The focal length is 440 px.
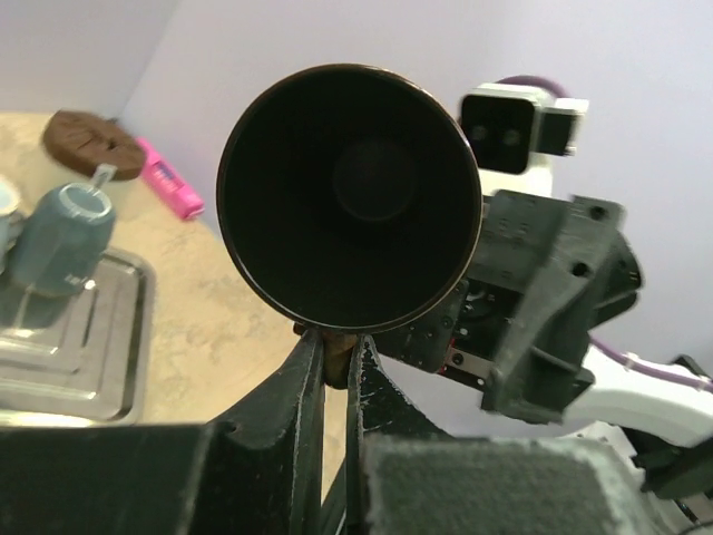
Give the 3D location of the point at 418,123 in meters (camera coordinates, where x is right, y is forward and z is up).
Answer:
(0.015, 0.121, 0.041)

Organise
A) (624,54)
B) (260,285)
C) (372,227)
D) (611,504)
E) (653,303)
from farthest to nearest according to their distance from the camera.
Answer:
(653,303) → (624,54) → (372,227) → (260,285) → (611,504)

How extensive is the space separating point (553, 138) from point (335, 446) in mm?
529

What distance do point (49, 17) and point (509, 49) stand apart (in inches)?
24.49

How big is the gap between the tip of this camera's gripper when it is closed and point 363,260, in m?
0.029

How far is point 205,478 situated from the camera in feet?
0.136

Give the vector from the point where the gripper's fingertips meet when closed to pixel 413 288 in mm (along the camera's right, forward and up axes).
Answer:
(23, -21, 19)

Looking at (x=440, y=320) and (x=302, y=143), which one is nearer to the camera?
(x=302, y=143)

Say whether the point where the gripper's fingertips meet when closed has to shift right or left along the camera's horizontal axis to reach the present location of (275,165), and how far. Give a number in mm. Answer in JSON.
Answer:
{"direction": "left", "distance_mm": 18}

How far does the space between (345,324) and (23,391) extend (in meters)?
0.431

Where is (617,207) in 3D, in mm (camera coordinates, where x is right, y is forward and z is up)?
(113, 191, 28)

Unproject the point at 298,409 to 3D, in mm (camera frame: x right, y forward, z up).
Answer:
(-13, 85, -27)

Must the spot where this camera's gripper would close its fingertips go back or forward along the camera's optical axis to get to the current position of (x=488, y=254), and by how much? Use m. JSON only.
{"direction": "forward", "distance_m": 0.069}

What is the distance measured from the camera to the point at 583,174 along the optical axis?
60.8 centimetres

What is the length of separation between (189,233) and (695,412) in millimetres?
702

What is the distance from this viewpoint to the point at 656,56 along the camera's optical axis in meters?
0.542

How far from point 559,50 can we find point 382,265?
0.577 meters

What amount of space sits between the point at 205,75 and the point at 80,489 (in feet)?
2.734

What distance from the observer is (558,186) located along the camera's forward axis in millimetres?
622

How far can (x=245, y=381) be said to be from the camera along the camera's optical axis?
0.590 meters

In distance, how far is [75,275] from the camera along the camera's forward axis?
47.9 cm

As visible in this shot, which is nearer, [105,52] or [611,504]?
[611,504]

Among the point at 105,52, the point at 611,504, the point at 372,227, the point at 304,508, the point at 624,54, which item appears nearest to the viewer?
the point at 611,504

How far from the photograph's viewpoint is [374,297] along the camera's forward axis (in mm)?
132

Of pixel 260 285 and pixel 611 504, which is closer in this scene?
pixel 611 504

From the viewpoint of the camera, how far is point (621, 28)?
54.5cm

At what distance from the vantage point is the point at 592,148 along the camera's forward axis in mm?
595
